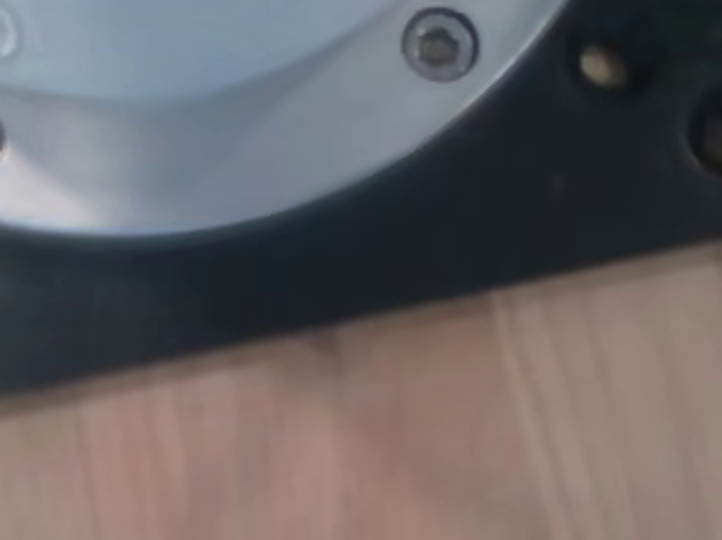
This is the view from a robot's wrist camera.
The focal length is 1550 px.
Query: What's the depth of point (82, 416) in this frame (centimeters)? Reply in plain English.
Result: Along the camera's viewing axis, point (82, 416) is 18.3 cm out.
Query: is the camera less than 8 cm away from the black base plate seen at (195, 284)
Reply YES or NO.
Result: NO
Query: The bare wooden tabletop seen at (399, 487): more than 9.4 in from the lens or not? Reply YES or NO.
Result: NO
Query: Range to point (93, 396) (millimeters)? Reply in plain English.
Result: Along the camera's viewing axis, point (93, 396) is 184 mm out.
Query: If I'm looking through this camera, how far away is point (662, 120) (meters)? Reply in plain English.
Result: The range from the camera to point (662, 120) is 0.186 m.
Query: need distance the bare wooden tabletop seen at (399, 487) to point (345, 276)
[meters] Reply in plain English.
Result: The distance from the bare wooden tabletop seen at (399, 487) to point (345, 276) is 0.027 m.
